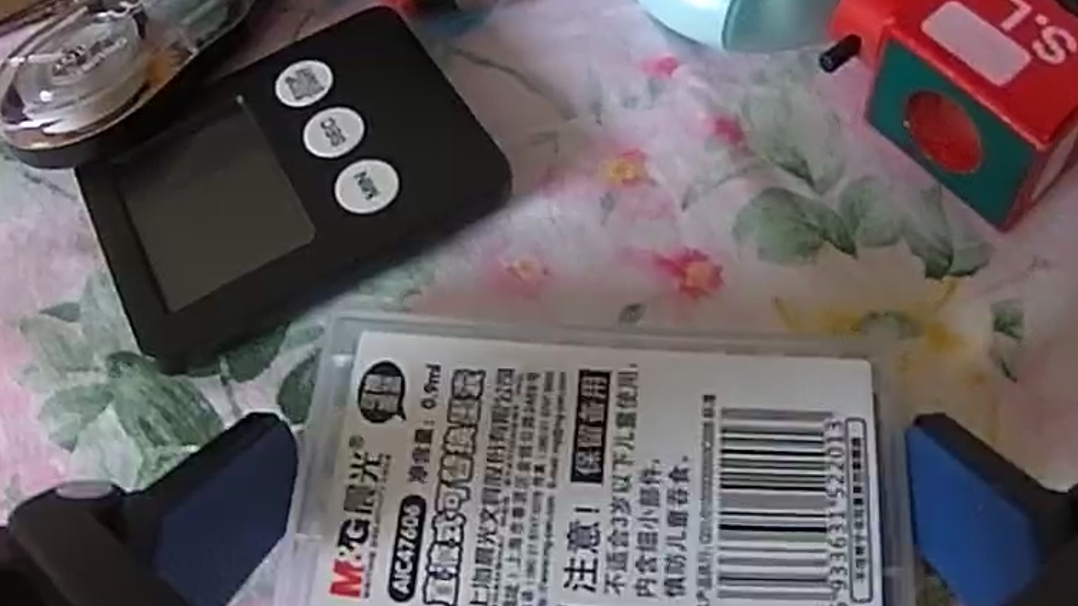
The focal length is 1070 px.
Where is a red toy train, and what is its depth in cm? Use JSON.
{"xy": [1001, 62], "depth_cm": 16.9}
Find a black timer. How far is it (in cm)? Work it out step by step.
Pixel: (299, 191)
Endpoints: (108, 270), (459, 93)
Size in pixels = sqrt((459 - 108)^2 + (270 - 93)^2) = 393 px
Real size: about 6.9 cm
Depth = focal length * real size / size in pixels = 1070 * 6.9 / 393 = 18.8 cm
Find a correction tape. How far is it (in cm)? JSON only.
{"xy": [142, 33], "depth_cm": 18.9}
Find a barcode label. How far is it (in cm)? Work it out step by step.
Pixel: (600, 506)
Endpoints: (335, 479), (881, 512)
Size in pixels = sqrt((881 - 335)^2 + (512 - 479)^2) = 547 px
Real size: about 7.9 cm
Depth = focal length * real size / size in pixels = 1070 * 7.9 / 547 = 15.5 cm
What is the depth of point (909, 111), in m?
0.18
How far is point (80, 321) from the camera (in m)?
0.17
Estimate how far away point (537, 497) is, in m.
0.15
